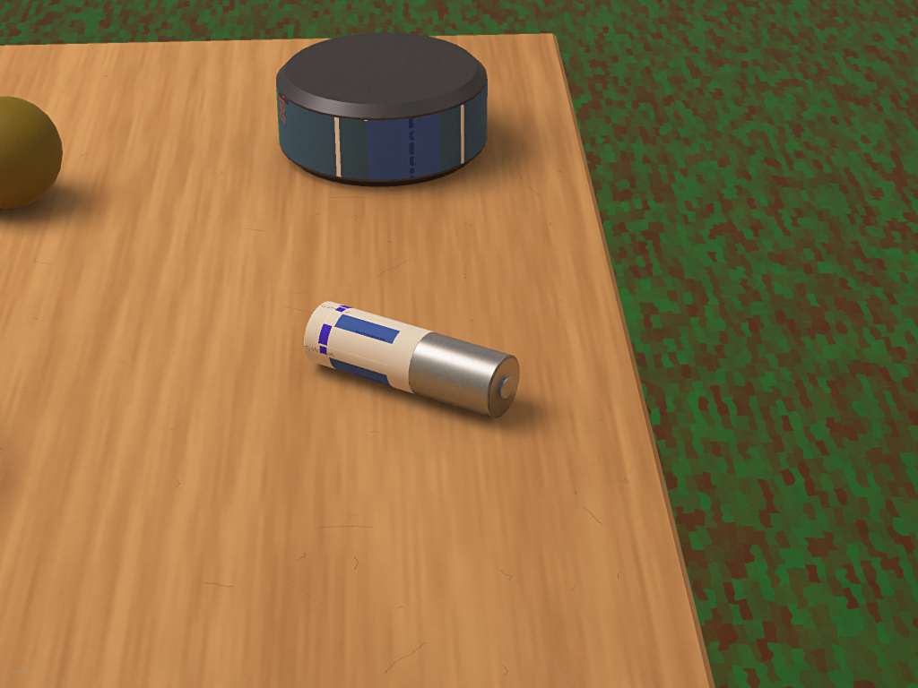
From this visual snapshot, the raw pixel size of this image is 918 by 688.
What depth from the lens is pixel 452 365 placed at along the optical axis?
619mm

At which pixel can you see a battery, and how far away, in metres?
(412, 359), 0.625 metres

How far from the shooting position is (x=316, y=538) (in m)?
0.569

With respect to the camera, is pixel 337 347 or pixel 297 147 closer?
pixel 337 347

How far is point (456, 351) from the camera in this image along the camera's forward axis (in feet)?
2.037

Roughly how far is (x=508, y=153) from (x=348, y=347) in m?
0.192

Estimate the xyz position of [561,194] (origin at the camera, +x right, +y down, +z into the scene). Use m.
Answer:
(0.040, -0.058, 0.767)

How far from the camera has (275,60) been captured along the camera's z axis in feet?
2.924

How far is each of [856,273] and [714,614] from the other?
81.5 cm

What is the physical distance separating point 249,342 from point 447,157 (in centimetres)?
14.5

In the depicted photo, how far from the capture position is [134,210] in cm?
75.8

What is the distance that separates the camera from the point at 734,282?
8.872 ft

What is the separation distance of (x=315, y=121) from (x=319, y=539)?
24.4cm

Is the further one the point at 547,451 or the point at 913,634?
the point at 913,634

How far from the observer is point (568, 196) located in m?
0.766

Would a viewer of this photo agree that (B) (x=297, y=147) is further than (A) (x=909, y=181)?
No

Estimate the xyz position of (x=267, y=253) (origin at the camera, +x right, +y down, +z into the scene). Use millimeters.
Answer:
(-71, -34, 726)

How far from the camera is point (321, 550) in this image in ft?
1.849
